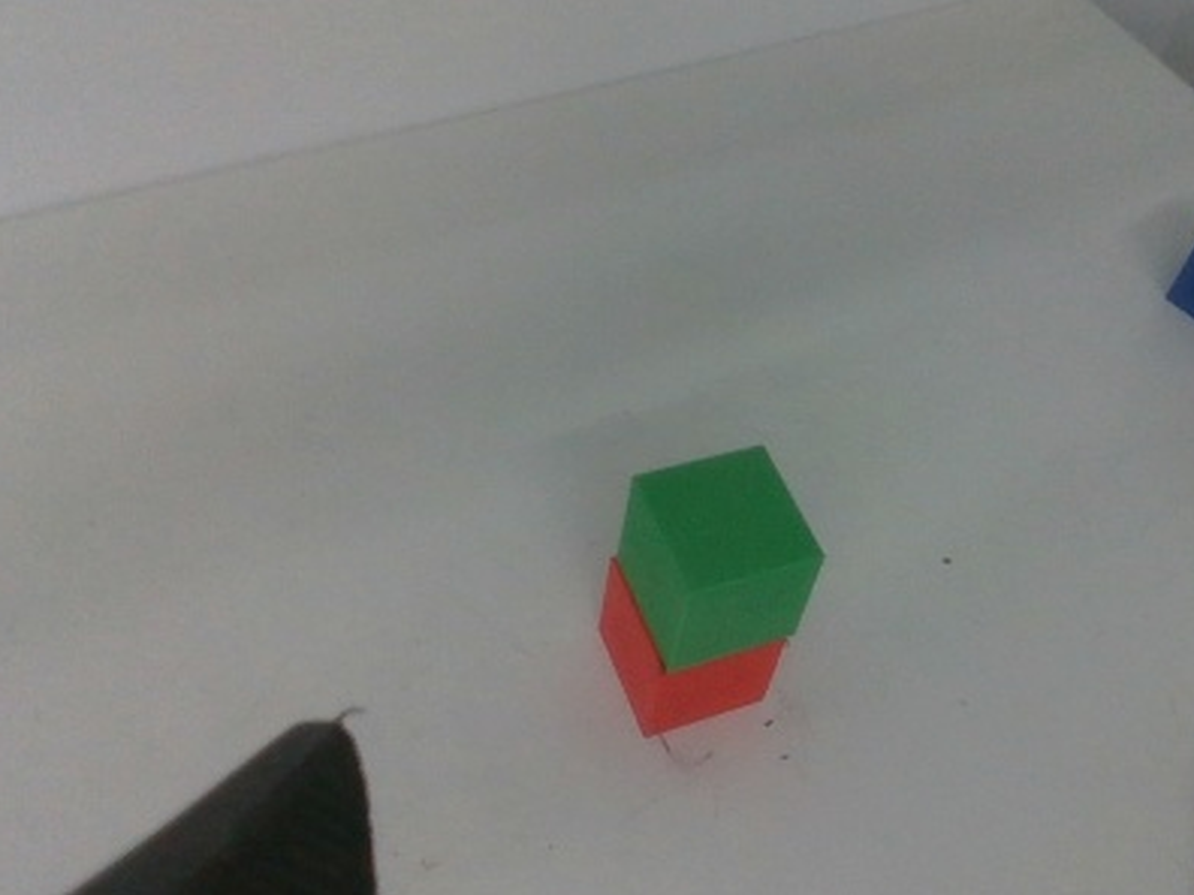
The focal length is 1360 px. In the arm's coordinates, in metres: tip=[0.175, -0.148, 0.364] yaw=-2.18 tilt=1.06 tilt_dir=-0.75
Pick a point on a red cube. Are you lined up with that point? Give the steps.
Red cube: pixel (682, 697)
Where the gripper would land if lowered vertically: below the image
Gap right in the image: about 0.049 m
Gap up in the image: about 0.196 m
Image right, in the arm's axes = (cos(yaw), sin(yaw)) = (cos(-2.18), sin(-2.18)) = (-0.572, -0.820)
Image up, in the arm's axes = (-sin(yaw), cos(yaw)) = (0.820, -0.572)
Move = gap right * image right + gap up * image up = 0.049 * (-0.572, -0.820) + 0.196 * (0.820, -0.572) = (0.133, -0.152) m
New position = tip + move = (0.175, -0.148) + (0.133, -0.152) = (0.308, -0.300) m
Length of the move = sqrt(0.133^2 + (-0.152)^2) = 0.202 m
Lined up (within 0.02 m)? 0.202 >= 0.02, so no
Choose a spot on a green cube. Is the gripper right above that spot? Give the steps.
Green cube: pixel (722, 552)
Where the gripper would land if lowered vertically: below the image
Gap right in the image: about 0.048 m
Gap up in the image: about 0.208 m
Image right, in the arm's axes = (cos(yaw), sin(yaw)) = (cos(-2.18), sin(-2.18)) = (-0.572, -0.820)
Image up, in the arm's axes = (-sin(yaw), cos(yaw)) = (0.820, -0.572)
Move = gap right * image right + gap up * image up = 0.048 * (-0.572, -0.820) + 0.208 * (0.820, -0.572) = (0.143, -0.158) m
New position = tip + move = (0.175, -0.148) + (0.143, -0.158) = (0.318, -0.306) m
Length of the move = sqrt(0.143^2 + (-0.158)^2) = 0.213 m
Lined up (within 0.02 m)? 0.213 >= 0.02, so no
